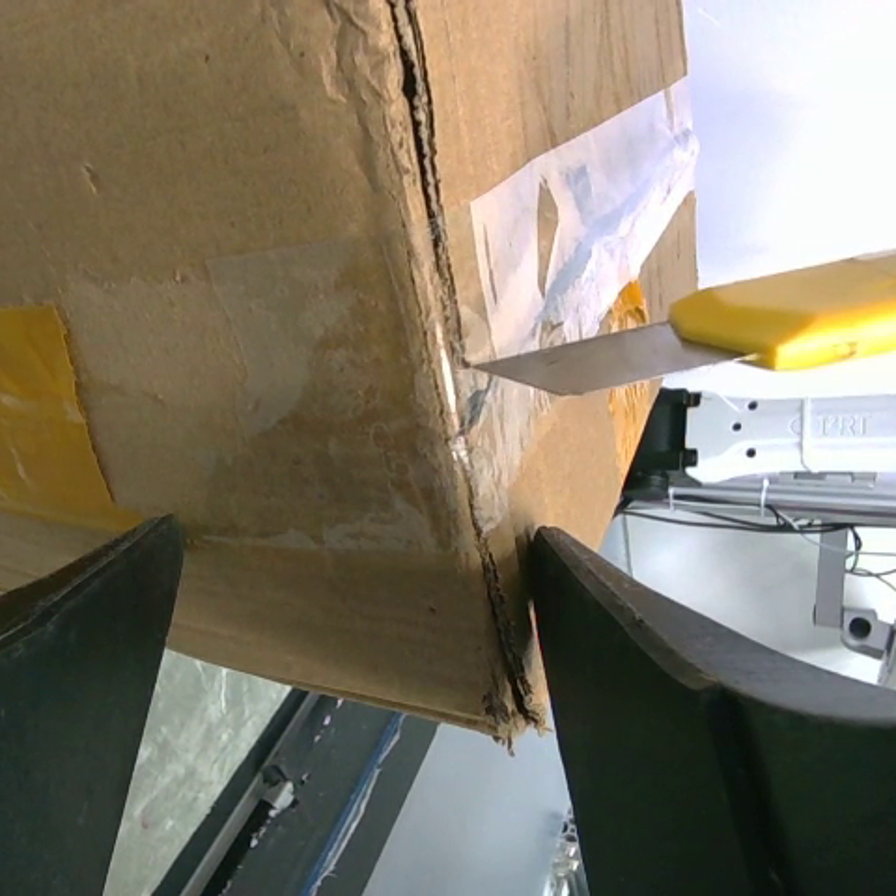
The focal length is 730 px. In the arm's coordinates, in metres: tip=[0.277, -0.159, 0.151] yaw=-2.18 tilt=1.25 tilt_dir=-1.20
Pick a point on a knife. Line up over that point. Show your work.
Knife: pixel (831, 308)
Spot straight below the gripper: (351, 539)
Offset right in the image ~ -0.012 m (as if seen from straight overhead; perspective puts the point's pixel right of the landing spot)
Offset up in the image ~ 0.036 m
Image right, in the arm's axes = (cos(yaw), sin(yaw)) = (cos(-2.18), sin(-2.18)) = (-0.572, -0.820)
Image up, in the arm's axes = (-sin(yaw), cos(yaw)) = (0.820, -0.572)
Move = offset right * image right + offset up * image up = -0.012 * (-0.572, -0.820) + 0.036 * (0.820, -0.572) = (0.036, -0.011) m
New position = tip + move = (0.277, -0.159) + (0.036, -0.011) = (0.313, -0.170) m
Distance to move = sqrt(0.036**2 + (-0.011)**2) = 0.038 m
Lined up to begin with (within 0.02 m)? 0.038 >= 0.02, so no
